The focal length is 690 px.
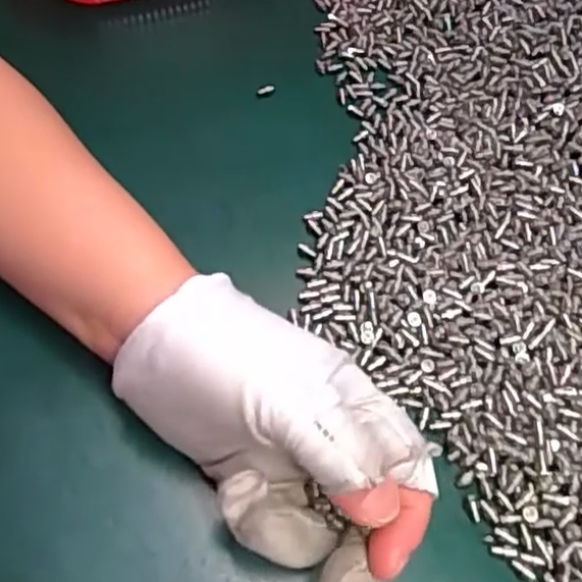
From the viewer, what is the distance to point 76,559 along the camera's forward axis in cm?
28.1

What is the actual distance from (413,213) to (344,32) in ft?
0.43

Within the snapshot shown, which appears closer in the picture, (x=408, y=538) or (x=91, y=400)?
(x=408, y=538)

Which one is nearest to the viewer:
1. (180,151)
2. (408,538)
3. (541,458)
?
(408,538)

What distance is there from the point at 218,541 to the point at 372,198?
0.17 m

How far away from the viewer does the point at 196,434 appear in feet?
0.86

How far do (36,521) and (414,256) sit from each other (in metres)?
0.20

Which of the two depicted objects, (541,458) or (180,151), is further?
(180,151)

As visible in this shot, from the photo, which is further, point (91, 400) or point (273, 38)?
point (273, 38)

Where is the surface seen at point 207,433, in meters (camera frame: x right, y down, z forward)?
(-0.029, 0.048, 0.257)

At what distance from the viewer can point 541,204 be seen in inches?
13.50

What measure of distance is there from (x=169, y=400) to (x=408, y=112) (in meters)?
0.22

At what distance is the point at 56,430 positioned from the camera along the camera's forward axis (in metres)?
0.30

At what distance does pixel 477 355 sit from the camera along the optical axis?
314 millimetres

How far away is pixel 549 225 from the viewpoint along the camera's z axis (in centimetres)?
33.7

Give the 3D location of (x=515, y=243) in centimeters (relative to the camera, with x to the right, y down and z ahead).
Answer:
(11.2, -2.5, 33.9)

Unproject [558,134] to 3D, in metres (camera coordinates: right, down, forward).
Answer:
(0.143, -0.084, 0.352)

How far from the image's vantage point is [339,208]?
34.9cm

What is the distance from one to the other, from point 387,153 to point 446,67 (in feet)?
0.25

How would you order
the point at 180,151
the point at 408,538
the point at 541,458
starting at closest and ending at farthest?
the point at 408,538 → the point at 541,458 → the point at 180,151

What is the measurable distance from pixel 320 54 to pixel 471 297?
17.2 cm

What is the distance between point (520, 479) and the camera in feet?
0.98

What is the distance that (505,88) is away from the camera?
37.4cm
